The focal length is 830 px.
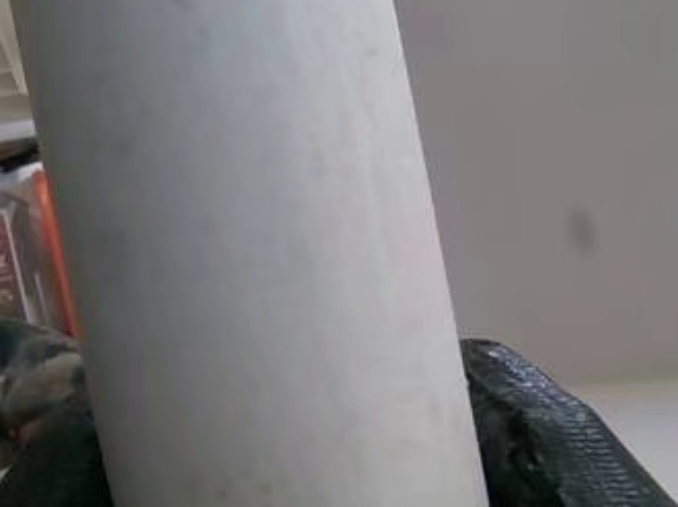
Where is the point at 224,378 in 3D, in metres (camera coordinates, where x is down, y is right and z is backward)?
(0.009, -0.008, -0.061)

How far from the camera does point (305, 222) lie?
61 millimetres

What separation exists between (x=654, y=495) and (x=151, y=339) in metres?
0.040

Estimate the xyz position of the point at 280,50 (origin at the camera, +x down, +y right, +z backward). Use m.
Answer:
(-0.015, -0.004, -0.061)

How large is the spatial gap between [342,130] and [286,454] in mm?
25

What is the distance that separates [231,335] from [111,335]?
0.011 m

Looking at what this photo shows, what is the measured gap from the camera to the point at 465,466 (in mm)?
69

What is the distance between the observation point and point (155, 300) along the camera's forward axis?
0.201 feet

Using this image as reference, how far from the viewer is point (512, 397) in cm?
7.1

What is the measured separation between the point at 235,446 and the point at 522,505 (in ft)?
0.074

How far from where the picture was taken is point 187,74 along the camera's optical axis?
0.059m

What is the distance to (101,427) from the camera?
0.220ft

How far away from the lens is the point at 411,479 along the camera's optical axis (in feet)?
0.212

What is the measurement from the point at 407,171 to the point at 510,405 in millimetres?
21

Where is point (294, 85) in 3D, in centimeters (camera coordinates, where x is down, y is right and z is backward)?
(-1.2, -0.3, -6.1)

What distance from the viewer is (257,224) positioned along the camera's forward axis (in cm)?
6.0

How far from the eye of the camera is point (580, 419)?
2.78 inches
